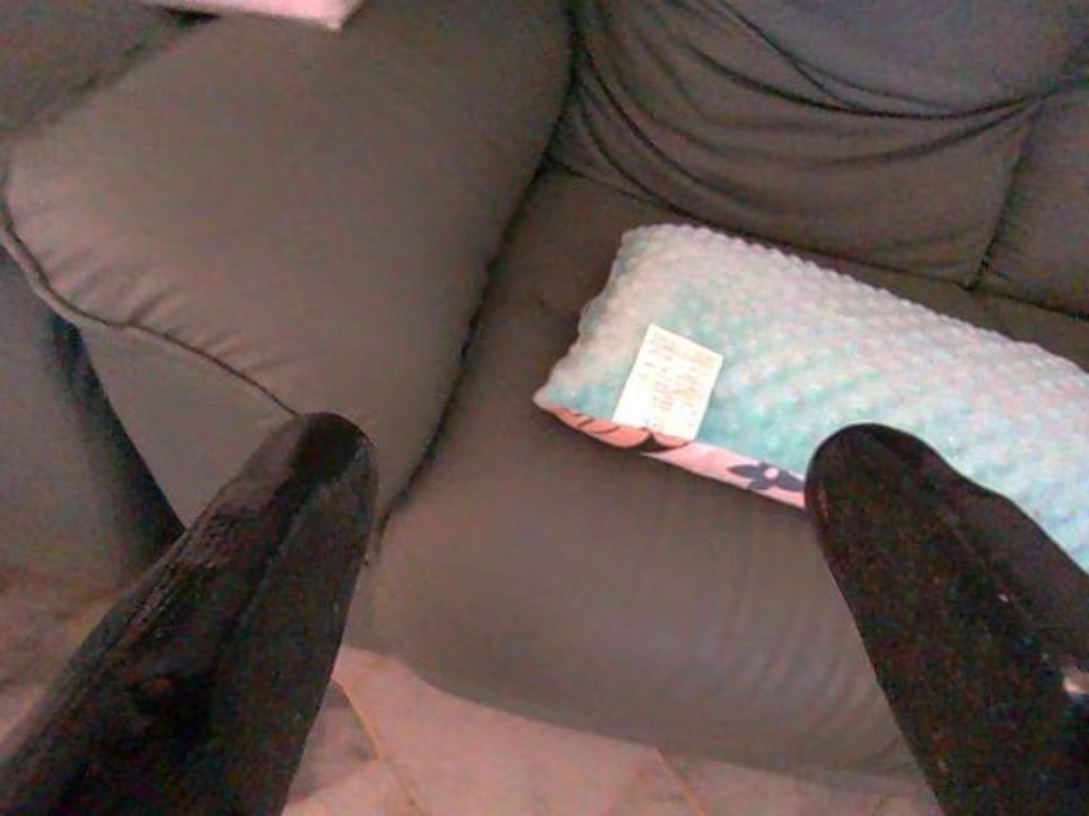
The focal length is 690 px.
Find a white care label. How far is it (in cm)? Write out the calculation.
Pixel: (674, 373)
Opposite edges: (653, 429), (688, 340)
Size in the image = sqrt((688 - 653)^2 + (429 - 340)^2) = 96 px
Real size: about 5.8 cm
Distance from the camera = focal length * real size / size in the image = 690 * 5.8 / 96 = 41.7 cm
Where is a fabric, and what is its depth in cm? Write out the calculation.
Pixel: (848, 131)
Opposite edges: (558, 141), (1021, 141)
Size in the image = 1021 - 558 = 463 px
Real size: about 50.3 cm
Distance from the camera = focal length * real size / size in the image = 690 * 50.3 / 463 = 75.0 cm
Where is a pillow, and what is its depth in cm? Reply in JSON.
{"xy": [822, 352], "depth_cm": 43.2}
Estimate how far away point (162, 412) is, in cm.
37.0
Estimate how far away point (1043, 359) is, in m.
0.502
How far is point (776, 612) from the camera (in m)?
0.434
